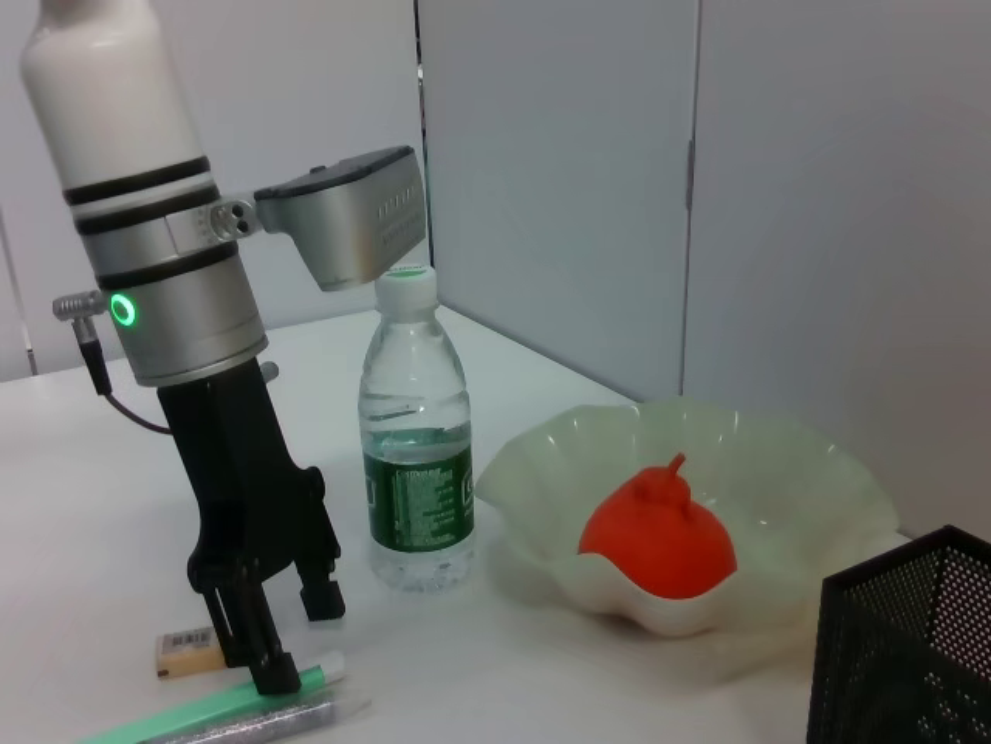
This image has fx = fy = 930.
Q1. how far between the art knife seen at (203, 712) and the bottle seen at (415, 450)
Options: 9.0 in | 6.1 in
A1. 6.1 in

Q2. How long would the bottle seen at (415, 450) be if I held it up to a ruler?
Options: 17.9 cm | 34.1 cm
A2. 17.9 cm

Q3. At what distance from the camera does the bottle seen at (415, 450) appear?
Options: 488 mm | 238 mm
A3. 488 mm

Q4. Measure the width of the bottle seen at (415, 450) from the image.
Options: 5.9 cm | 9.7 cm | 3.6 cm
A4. 5.9 cm

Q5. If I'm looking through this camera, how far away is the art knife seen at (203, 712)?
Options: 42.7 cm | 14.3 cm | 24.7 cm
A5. 42.7 cm

